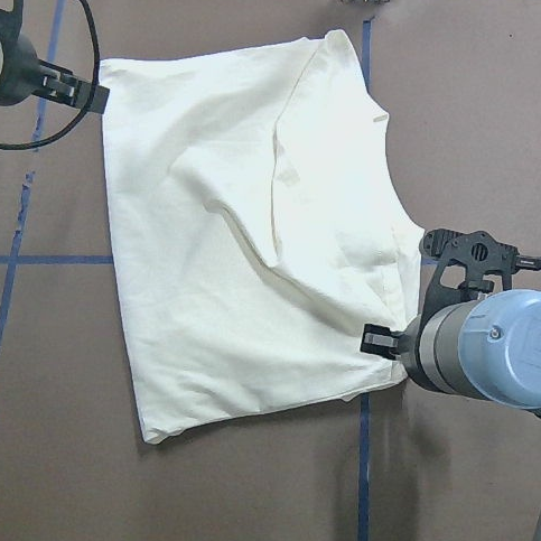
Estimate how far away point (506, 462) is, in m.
0.819
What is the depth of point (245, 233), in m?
0.893
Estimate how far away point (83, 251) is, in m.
0.898
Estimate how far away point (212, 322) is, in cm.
84.5
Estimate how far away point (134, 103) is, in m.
0.947
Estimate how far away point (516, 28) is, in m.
1.022
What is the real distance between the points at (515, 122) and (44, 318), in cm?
60.3
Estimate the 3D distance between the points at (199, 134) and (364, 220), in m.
0.227
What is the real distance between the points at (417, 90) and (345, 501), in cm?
52.2
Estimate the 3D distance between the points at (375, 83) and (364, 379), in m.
0.398
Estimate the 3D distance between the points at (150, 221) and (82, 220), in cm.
8.8
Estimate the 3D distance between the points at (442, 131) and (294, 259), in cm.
26.6
